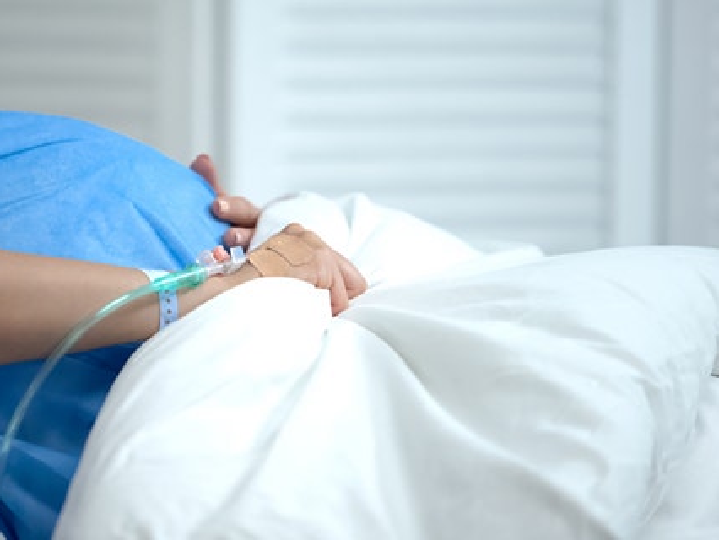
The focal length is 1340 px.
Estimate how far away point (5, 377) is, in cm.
84.2
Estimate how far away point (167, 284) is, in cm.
82.9
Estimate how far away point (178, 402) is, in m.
0.73
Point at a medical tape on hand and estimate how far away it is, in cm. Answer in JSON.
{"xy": [281, 257], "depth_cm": 90.2}
